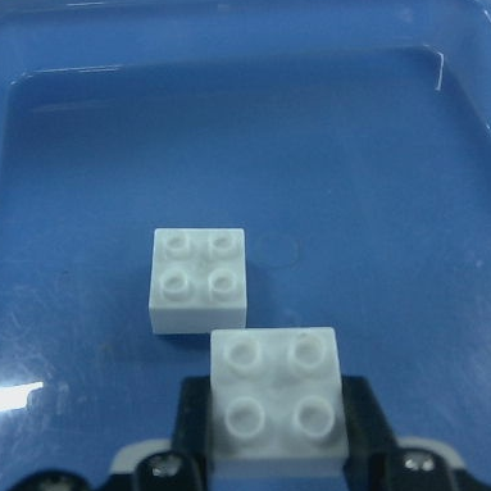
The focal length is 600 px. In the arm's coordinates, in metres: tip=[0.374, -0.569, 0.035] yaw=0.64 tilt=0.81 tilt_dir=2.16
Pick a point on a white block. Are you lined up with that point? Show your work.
White block: pixel (198, 266)
Where the gripper would land, going straight down: (274, 413)
Offset right in the picture ≈ -0.022 m
Offset up in the picture ≈ 0.055 m
Picture right, in the arm's axes = (cos(yaw), sin(yaw)) = (cos(0.64), sin(0.64)) = (0.802, 0.597)
Picture up, in the arm's axes = (-sin(yaw), cos(yaw)) = (-0.597, 0.802)
Move = offset right × picture right + offset up × picture up = -0.022 × (0.802, 0.597) + 0.055 × (-0.597, 0.802) = (-0.050, 0.031) m
New position = tip + move = (0.374, -0.569) + (-0.050, 0.031) = (0.324, -0.538) m
Length of the move = √((-0.050)² + 0.031²) = 0.059 m
Lined up (within 0.02 m)? 0.059 ≥ 0.02, so no
